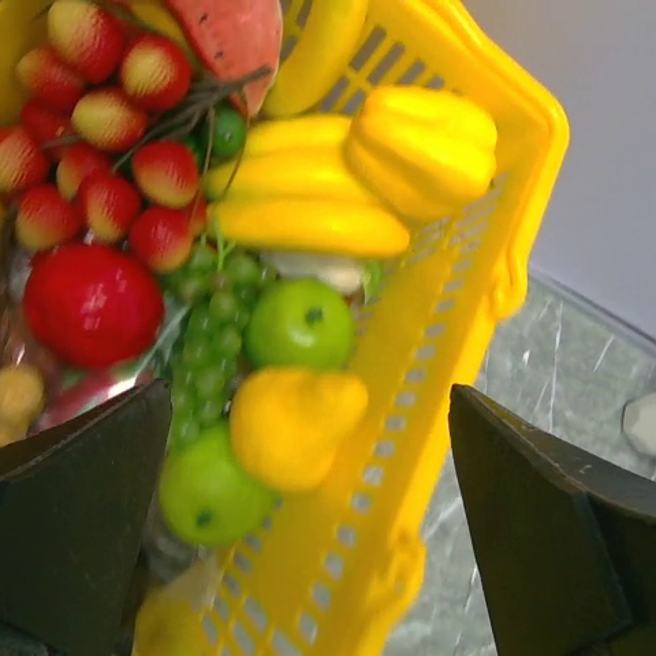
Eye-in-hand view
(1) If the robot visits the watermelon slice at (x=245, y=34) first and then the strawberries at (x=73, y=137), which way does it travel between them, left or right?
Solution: left
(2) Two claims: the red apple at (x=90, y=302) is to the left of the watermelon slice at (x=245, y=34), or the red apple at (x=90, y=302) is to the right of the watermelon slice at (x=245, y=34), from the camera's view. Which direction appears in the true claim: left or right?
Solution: left
